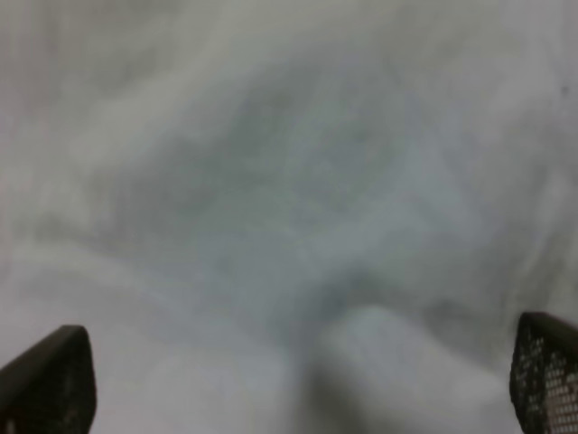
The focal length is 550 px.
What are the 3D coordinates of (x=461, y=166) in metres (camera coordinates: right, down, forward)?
(0.055, -0.016, 0.179)

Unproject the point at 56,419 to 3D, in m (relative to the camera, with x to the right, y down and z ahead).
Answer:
(-0.044, 0.038, 0.105)

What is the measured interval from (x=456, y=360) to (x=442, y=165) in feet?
0.214

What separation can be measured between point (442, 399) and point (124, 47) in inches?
6.47

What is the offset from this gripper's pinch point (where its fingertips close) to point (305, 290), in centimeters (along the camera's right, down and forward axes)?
(0.3, -0.4, 7.6)

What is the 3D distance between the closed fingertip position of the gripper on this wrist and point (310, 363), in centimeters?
8.2

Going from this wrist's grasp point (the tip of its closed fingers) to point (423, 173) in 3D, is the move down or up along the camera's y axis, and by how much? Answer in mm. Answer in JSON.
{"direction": "up", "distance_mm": 45}

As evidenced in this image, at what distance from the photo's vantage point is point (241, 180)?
197 mm

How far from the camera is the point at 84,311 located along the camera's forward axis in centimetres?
21.5

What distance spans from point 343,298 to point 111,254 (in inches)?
3.55

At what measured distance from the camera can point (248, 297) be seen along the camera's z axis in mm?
202

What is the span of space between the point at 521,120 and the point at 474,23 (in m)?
0.034

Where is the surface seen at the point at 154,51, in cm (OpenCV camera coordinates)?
(-4.8, -5.9, 19.5)

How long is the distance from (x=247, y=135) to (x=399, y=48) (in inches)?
2.33

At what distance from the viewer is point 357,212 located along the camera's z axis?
0.188 m

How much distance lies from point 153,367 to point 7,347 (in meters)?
0.060

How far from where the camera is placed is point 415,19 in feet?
0.585

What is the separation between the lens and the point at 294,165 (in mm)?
192

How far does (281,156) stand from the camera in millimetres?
192

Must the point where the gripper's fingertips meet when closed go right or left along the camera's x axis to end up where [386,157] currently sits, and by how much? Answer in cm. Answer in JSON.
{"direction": "right", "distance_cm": 3.0}

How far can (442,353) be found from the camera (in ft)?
0.609

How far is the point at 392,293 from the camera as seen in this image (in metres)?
0.188
